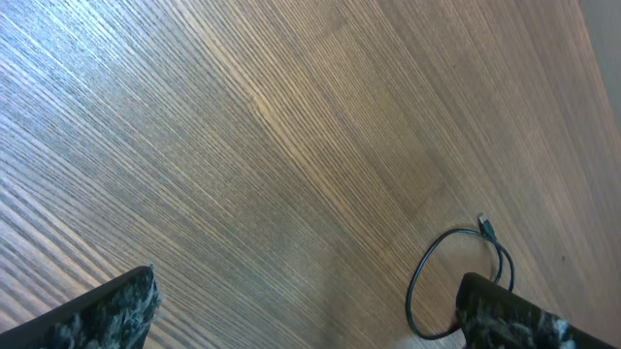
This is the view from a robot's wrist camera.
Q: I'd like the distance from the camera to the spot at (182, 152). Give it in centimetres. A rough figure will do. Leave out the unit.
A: 19
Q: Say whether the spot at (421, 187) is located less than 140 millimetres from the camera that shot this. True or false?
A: False.
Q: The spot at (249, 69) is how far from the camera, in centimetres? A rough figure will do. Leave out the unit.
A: 20
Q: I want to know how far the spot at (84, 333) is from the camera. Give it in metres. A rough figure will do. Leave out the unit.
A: 0.07
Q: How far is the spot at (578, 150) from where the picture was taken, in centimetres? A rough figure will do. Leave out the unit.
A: 38
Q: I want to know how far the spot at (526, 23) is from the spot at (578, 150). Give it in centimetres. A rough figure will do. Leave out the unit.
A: 18
